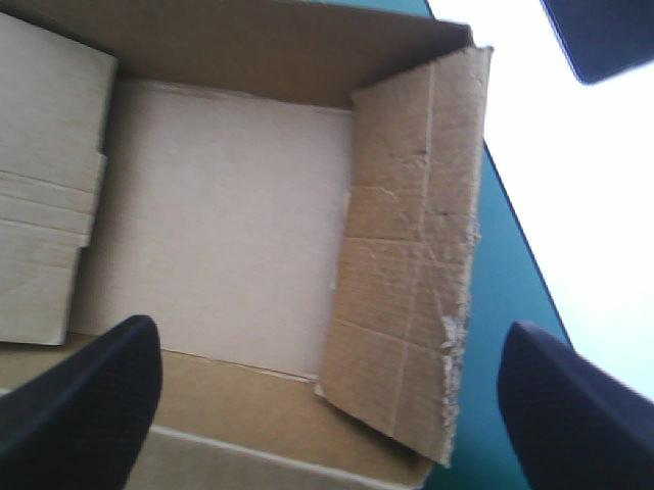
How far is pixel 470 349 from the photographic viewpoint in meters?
0.320

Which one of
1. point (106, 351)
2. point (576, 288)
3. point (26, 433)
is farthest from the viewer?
point (576, 288)

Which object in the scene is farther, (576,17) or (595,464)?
(576,17)

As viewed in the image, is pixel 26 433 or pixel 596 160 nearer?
pixel 26 433

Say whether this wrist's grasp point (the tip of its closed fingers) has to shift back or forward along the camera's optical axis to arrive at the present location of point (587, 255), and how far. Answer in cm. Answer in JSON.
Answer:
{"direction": "forward", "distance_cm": 19.9}

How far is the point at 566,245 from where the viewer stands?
324 mm

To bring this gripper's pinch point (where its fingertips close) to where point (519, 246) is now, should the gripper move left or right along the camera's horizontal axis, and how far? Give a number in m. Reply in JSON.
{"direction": "right", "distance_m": 0.124}

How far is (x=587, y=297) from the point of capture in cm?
31.8

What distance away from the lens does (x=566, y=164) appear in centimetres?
33.3

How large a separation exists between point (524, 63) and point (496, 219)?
111 mm

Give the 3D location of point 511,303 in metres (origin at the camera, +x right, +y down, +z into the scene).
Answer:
(0.118, 0.052, 0.322)

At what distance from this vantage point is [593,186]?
32.8cm

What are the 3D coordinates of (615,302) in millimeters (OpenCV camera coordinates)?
(179, 50, 315)

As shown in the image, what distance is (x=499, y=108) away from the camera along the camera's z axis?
0.345 meters

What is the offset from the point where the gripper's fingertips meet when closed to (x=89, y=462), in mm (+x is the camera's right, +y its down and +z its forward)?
(-43, 10, -33)

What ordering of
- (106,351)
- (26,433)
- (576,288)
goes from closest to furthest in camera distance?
(26,433), (106,351), (576,288)

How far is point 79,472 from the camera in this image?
8.5cm

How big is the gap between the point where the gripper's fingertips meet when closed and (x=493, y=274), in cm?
23.0

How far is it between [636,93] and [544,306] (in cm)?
15.4

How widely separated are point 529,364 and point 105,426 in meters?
0.085

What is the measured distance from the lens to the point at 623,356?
309 mm

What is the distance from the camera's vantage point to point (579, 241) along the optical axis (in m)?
0.324

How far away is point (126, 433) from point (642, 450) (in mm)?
92

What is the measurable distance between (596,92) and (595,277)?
12.3 cm

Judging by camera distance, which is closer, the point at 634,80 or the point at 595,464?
the point at 595,464

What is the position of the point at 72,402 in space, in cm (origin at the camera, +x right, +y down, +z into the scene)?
(-4.1, 3.0, 8.3)

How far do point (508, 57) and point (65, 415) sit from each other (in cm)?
34.8
